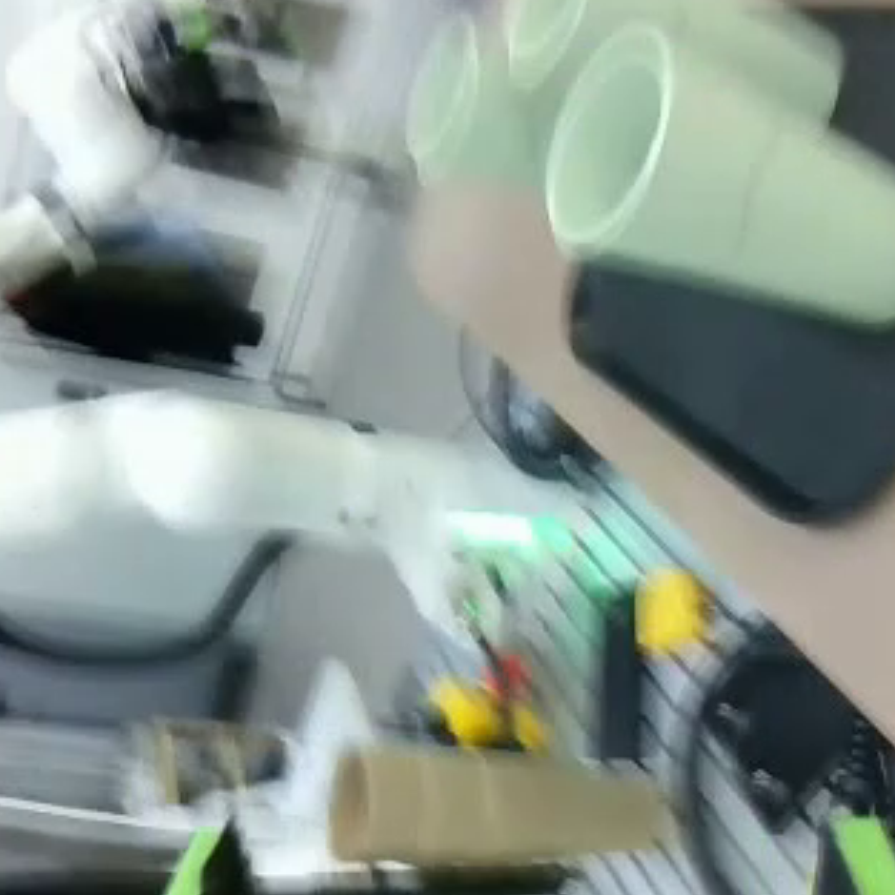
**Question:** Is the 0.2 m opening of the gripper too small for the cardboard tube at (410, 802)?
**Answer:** no

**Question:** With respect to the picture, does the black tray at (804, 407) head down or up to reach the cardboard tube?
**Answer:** down

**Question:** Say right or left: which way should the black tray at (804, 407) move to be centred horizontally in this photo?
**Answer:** left

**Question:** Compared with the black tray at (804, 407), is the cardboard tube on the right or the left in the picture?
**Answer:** left

